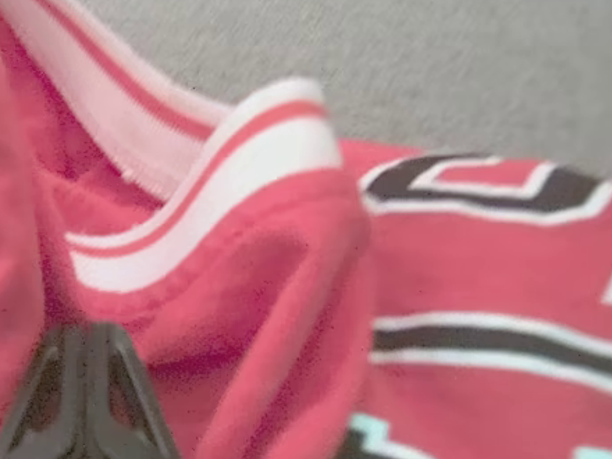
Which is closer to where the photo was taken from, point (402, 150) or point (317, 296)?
point (317, 296)
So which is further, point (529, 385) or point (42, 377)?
point (529, 385)
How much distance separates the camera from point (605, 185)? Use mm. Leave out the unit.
132
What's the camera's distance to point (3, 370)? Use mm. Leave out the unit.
86
